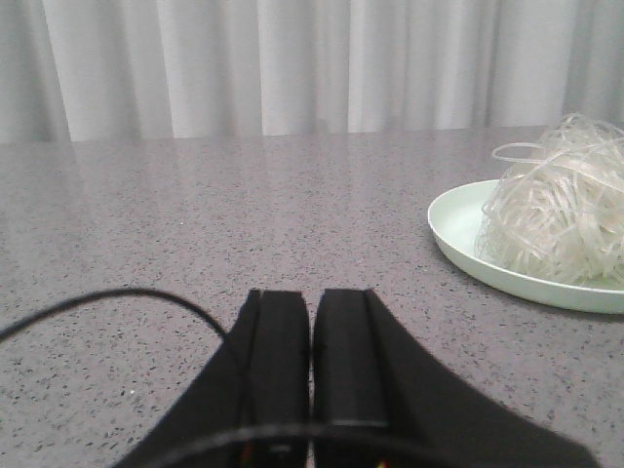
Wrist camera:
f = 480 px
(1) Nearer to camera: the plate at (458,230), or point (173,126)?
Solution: the plate at (458,230)
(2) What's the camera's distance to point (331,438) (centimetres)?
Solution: approximately 6.3 centimetres
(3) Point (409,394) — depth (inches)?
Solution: approximately 2.8 inches
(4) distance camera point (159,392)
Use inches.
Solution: approximately 8.8 inches
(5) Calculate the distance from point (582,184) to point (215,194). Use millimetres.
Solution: approximately 320 millimetres
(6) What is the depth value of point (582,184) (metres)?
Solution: approximately 0.275 metres
